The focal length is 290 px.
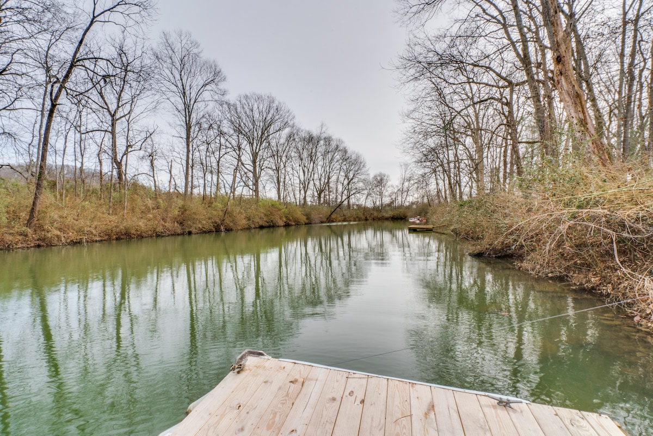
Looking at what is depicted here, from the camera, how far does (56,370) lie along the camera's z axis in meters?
3.15

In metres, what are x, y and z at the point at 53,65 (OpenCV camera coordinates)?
(-11.48, -6.40, 12.32)

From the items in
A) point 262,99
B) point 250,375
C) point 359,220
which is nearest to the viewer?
point 250,375

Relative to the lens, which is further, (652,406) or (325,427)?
(652,406)

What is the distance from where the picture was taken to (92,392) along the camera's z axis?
276cm

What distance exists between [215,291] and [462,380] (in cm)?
507

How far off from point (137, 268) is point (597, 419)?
9814 mm

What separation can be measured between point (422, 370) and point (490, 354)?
3.29ft

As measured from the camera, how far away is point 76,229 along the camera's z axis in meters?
13.7

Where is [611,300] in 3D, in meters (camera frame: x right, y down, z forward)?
(5.15, 1.48, 5.29)

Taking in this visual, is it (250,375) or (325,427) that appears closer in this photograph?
(325,427)

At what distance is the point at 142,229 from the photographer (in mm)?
17266

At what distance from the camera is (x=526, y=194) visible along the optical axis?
7031mm

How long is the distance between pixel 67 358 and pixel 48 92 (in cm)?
1841

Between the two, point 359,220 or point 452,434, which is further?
point 359,220

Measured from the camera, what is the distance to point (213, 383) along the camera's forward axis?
2898 millimetres

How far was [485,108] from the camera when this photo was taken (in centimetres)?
1670

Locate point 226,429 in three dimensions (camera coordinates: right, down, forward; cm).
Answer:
(-59, 123, 171)

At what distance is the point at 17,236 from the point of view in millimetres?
11492

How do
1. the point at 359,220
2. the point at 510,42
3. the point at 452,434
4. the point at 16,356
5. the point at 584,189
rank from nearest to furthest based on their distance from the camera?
1. the point at 452,434
2. the point at 16,356
3. the point at 584,189
4. the point at 510,42
5. the point at 359,220

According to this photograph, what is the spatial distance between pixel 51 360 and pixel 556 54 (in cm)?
1034

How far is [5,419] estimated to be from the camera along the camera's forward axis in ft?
7.80

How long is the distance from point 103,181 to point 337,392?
23.4 meters
